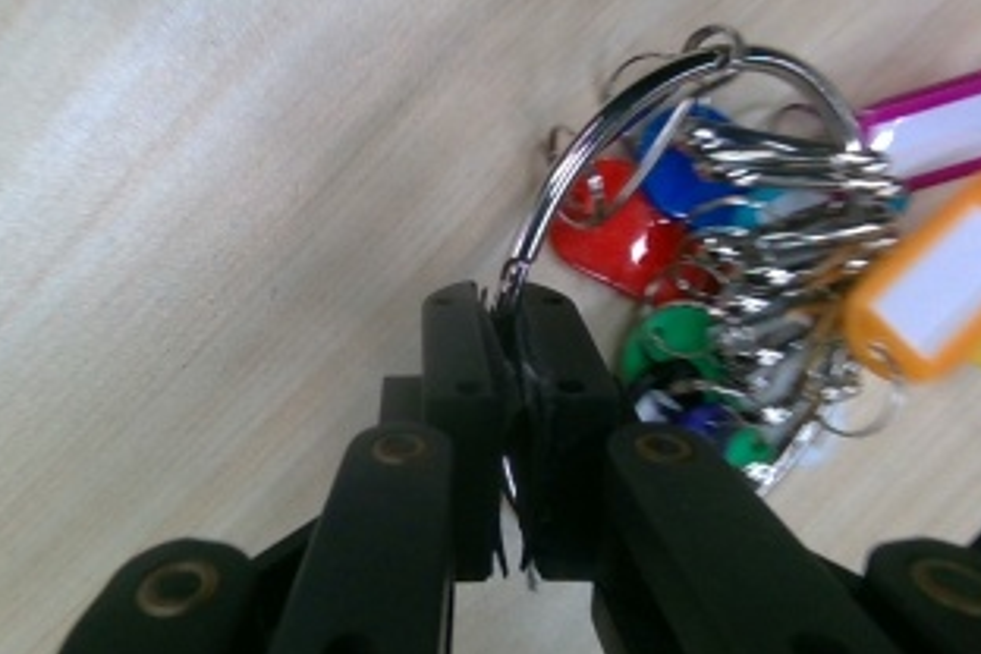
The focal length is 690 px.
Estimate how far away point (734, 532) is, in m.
0.059
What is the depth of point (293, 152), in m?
0.118
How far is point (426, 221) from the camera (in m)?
0.124
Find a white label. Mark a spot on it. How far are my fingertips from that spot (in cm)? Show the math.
Where the fingertips would meet: pixel (486, 341), depth ~ 11.4 cm
White label: pixel (938, 297), depth ~ 12.5 cm
Ahead = object depth - fingertip depth = 12.5 - 11.4 = 1.1 cm
Right of the fingertips ~ 8.4 cm
Down from the fingertips ~ -0.7 cm
Straight-line distance = sqrt(ahead**2 + right**2 + down**2) = sqrt(1.1**2 + 8.4**2 + (-0.7)**2) = 8.5 cm
